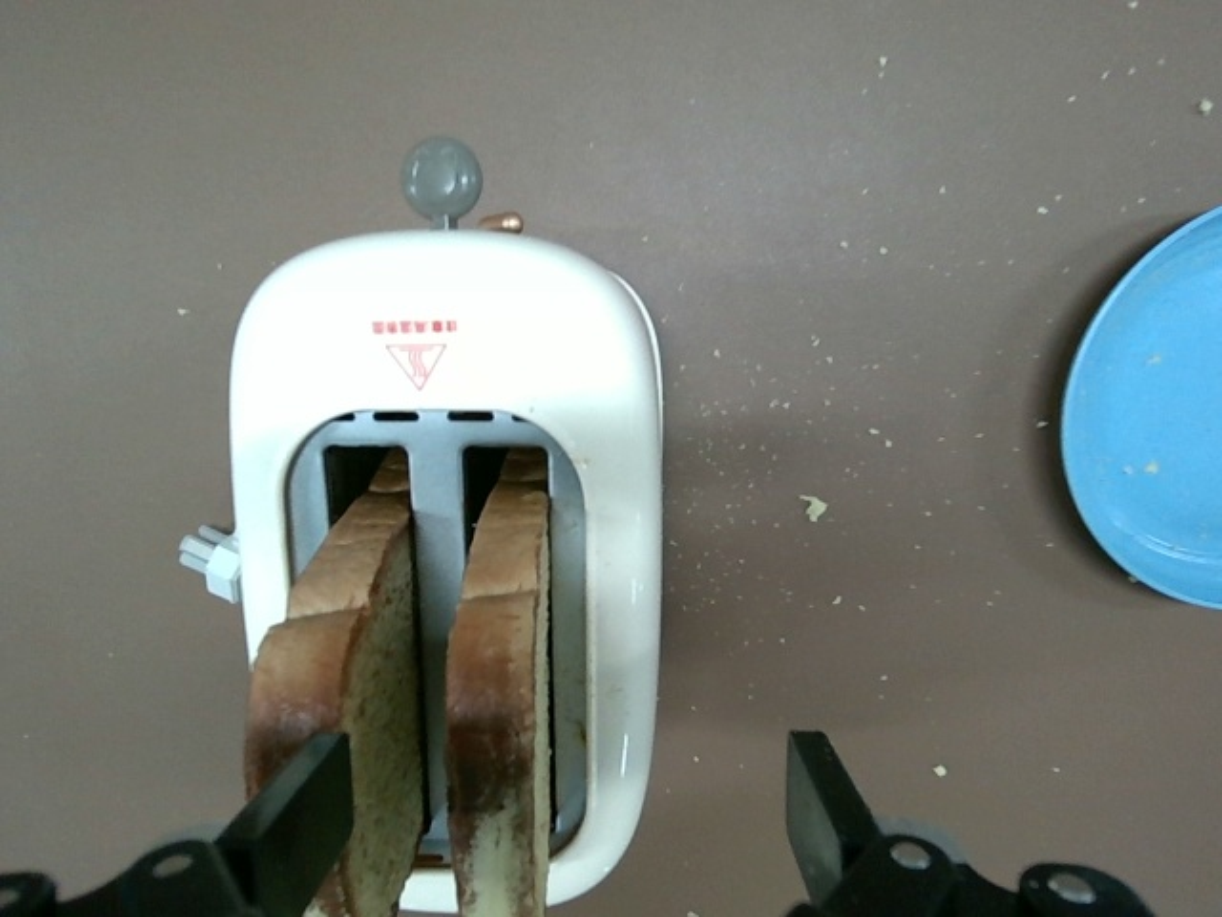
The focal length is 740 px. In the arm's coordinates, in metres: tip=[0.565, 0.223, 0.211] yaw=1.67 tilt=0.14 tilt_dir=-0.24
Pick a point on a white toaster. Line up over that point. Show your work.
White toaster: pixel (573, 325)
Spot straight below the gripper: (591, 636)
Error right in the picture ≈ -0.003 m
Error up in the picture ≈ 0.091 m
Picture right, in the arm's axes = (cos(yaw), sin(yaw)) = (cos(1.67), sin(1.67)) = (-0.099, 0.995)
Picture up, in the arm's axes = (-sin(yaw), cos(yaw)) = (-0.995, -0.099)
Move = error right × picture right + error up × picture up = -0.003 × (-0.099, 0.995) + 0.091 × (-0.995, -0.099) = (-0.090, -0.012) m
New position = tip + move = (0.565, 0.223) + (-0.090, -0.012) = (0.475, 0.211) m
Length of the move = √((-0.090)² + (-0.012)²) = 0.091 m
Lined up before the move (within 0.02 m)? 0.091 ≥ 0.02, so no
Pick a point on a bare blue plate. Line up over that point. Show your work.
Bare blue plate: pixel (1165, 423)
Spot straight below the gripper: (591, 636)
Error right in the picture ≈ 0.268 m
Error up in the picture ≈ 0.035 m
Picture right, in the arm's axes = (cos(yaw), sin(yaw)) = (cos(1.67), sin(1.67)) = (-0.099, 0.995)
Picture up, in the arm's axes = (-sin(yaw), cos(yaw)) = (-0.995, -0.099)
Move = error right × picture right + error up × picture up = 0.268 × (-0.099, 0.995) + 0.035 × (-0.995, -0.099) = (-0.061, 0.263) m
New position = tip + move = (0.565, 0.223) + (-0.061, 0.263) = (0.504, 0.486) m
Length of the move = √((-0.061)² + 0.263²) = 0.270 m
Lined up before the move (within 0.02 m)? 0.270 ≥ 0.02, so no
